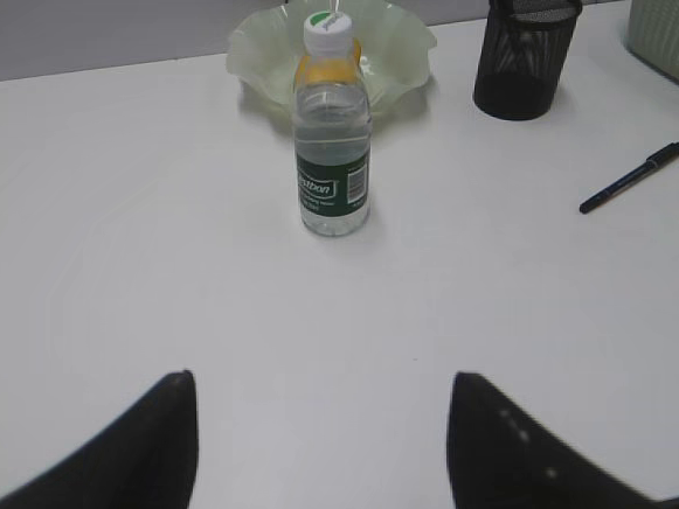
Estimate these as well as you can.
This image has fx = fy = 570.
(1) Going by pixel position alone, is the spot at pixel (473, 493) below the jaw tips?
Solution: yes
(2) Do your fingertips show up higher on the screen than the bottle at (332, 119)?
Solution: no
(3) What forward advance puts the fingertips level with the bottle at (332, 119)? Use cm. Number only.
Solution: 30.7
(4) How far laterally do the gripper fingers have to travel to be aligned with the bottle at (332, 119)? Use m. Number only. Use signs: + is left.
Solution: -0.013
